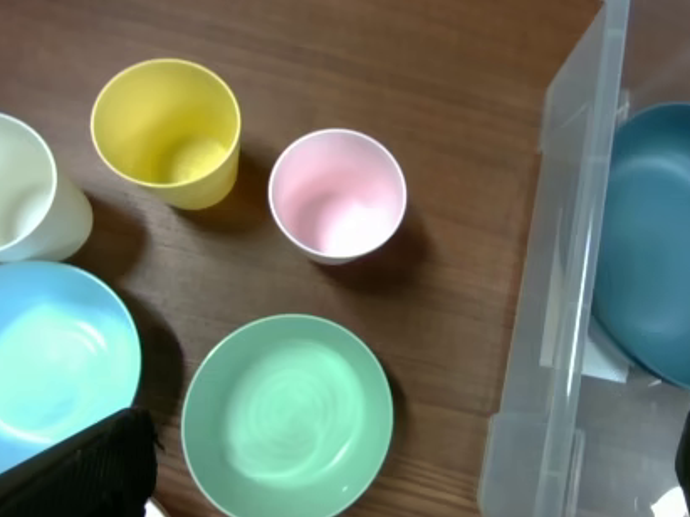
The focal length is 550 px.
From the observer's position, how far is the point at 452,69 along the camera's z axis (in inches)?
16.64

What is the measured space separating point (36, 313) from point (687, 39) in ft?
1.545

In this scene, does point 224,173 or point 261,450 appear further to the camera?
point 261,450

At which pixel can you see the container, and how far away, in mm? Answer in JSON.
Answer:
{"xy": [556, 358], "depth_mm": 259}

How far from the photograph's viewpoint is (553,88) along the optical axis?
0.417 metres

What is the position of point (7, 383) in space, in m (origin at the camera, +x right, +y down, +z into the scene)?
(-0.200, 0.075, 0.358)

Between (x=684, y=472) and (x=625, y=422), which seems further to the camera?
(x=625, y=422)

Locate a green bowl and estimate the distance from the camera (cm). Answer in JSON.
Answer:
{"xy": [289, 420], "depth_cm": 36.4}

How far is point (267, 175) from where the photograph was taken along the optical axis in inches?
15.58

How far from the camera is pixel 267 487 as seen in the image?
35.2cm

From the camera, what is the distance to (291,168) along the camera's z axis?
1.075 ft

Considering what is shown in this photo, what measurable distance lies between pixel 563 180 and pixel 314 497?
24.7 centimetres

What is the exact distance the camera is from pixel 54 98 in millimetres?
397

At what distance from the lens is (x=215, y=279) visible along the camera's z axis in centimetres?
38.0

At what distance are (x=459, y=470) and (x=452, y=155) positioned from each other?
0.227 metres

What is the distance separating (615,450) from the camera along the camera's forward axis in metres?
0.374

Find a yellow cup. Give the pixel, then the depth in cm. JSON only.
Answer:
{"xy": [170, 130], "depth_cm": 37.5}

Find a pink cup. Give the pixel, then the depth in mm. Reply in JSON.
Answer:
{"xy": [336, 192], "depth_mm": 386}

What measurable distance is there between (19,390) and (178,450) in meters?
0.100

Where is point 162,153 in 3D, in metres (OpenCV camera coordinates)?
(-0.121, -0.071, 0.384)

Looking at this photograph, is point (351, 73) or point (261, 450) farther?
point (351, 73)

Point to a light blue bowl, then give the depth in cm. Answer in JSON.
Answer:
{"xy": [12, 371], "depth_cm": 36.0}
